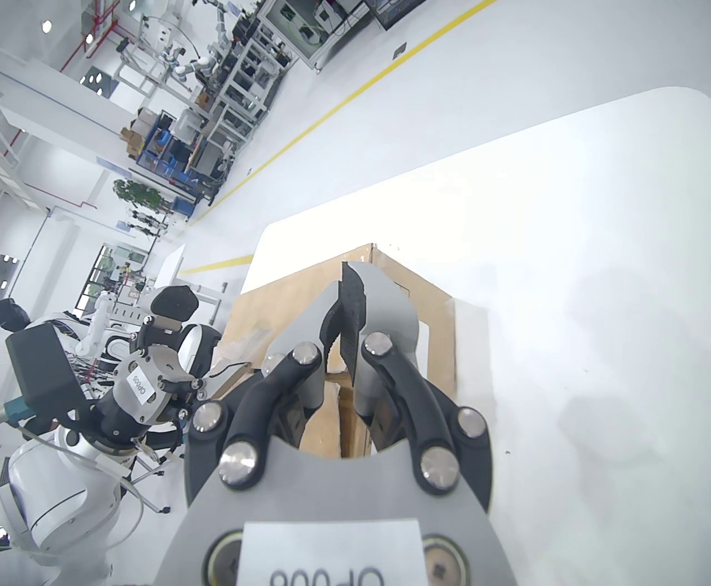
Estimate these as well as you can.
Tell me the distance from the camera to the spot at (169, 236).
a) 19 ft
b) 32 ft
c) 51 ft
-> a
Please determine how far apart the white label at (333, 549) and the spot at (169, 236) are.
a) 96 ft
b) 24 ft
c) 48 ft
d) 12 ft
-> b
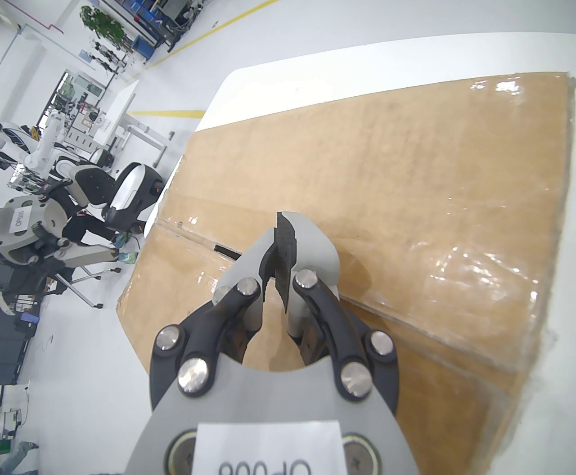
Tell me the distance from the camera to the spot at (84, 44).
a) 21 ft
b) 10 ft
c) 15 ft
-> c
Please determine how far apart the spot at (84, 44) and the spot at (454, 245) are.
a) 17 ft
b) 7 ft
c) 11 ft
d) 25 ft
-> d
